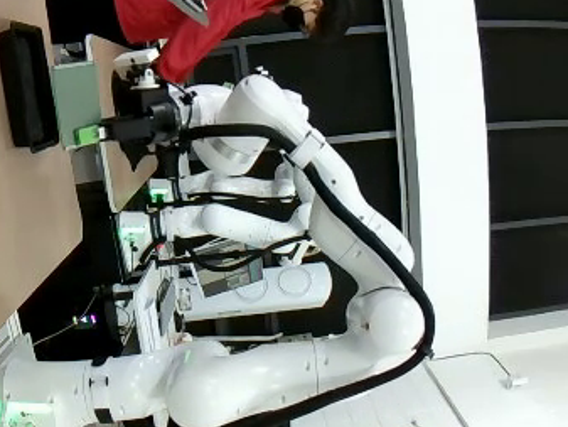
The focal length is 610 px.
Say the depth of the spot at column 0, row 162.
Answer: 73.6 cm
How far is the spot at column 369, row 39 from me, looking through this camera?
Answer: 466.7 cm
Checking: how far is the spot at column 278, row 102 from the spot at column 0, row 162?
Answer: 48.4 cm
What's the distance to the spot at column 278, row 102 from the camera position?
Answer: 103.9 cm
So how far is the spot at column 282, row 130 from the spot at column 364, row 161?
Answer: 391.5 cm
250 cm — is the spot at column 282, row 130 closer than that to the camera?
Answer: Yes
